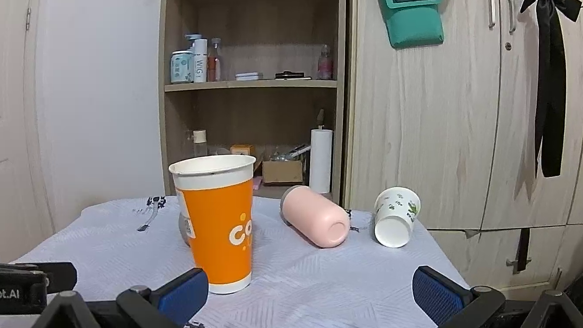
### What's the camera's distance to the orange paper cup, in centimeters? Format: JSON
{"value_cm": 29.8}

### How wide does the pink cup measure, in centimeters? Format: JSON
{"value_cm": 6.2}

